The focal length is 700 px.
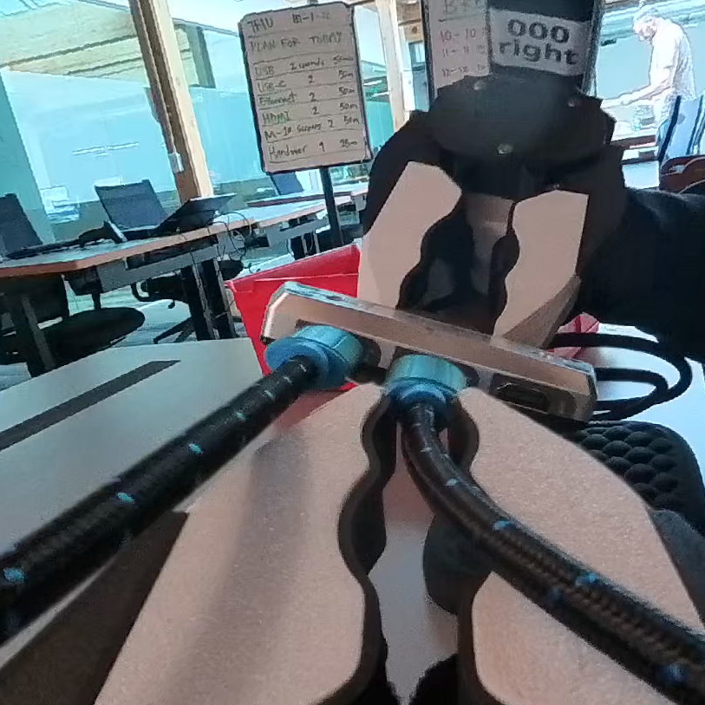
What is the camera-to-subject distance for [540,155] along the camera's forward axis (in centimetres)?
27.7

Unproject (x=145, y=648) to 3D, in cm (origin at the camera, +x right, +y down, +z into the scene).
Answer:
(-2.2, 3.2, 7.4)

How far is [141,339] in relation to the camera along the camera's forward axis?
15.792 feet

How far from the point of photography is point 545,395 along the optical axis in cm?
20.1

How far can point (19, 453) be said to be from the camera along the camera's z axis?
0.613 m

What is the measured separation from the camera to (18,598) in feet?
0.211

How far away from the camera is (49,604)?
2.64 inches

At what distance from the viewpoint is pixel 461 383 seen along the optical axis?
16.7 cm

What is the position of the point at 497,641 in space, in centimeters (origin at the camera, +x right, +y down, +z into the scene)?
(1.6, 3.2, 7.1)

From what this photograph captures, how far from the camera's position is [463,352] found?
20.4cm

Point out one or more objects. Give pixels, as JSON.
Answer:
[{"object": "red bin", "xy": [306, 271]}, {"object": "switch", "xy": [430, 345]}]
